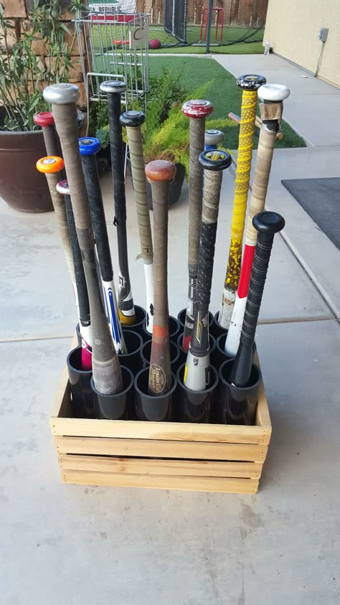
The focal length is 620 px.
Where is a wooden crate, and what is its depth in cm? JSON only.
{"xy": [159, 450], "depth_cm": 136.0}
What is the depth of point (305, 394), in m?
1.74
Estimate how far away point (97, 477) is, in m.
1.46
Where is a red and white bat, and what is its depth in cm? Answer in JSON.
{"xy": [257, 200], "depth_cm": 122.0}
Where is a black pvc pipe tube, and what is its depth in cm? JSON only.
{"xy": [79, 385], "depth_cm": 139.4}
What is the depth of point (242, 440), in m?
1.32
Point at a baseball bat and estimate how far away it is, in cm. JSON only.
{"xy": [84, 235], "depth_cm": 111.7}
